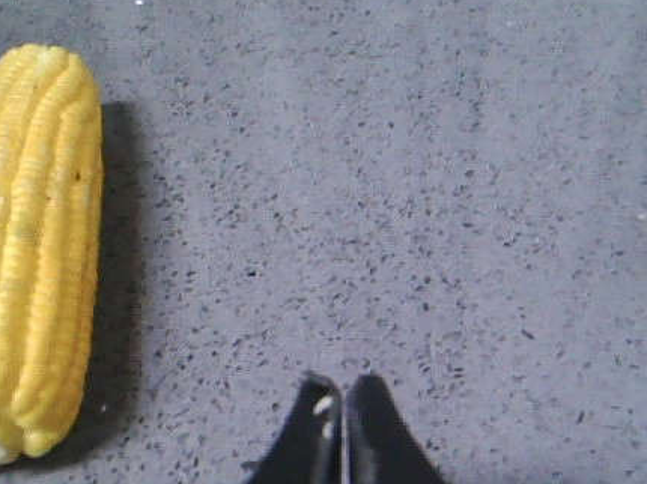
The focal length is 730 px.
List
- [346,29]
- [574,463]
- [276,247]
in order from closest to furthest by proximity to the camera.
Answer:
[574,463], [276,247], [346,29]

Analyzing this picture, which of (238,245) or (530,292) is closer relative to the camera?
(530,292)

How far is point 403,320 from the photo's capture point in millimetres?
227

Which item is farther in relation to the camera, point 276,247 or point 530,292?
point 276,247

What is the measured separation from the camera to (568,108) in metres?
0.28

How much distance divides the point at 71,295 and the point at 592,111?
0.20 metres

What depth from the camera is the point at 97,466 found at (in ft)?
0.68

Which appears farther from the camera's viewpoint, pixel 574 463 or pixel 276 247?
pixel 276 247

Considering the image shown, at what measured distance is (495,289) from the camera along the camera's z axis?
231 millimetres

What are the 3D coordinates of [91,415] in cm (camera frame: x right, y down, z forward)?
(-6.7, 5.0, 21.7)

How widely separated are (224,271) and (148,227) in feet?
0.12

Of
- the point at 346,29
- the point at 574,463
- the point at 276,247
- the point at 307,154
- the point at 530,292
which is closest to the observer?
the point at 574,463

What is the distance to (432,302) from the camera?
0.23 metres

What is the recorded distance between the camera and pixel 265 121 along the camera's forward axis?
296 mm

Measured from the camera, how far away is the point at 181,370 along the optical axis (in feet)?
0.73

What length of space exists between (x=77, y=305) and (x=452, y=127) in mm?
153

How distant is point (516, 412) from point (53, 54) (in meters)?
0.20

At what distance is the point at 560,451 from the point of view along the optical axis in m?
0.20

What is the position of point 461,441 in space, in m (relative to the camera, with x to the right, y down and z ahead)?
(0.037, 0.054, 0.200)

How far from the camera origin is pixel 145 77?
1.057ft

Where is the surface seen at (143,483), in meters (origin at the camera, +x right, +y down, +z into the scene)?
(-0.048, 0.065, 0.202)

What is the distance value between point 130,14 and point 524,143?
0.20m

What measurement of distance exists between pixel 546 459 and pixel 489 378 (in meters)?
0.03
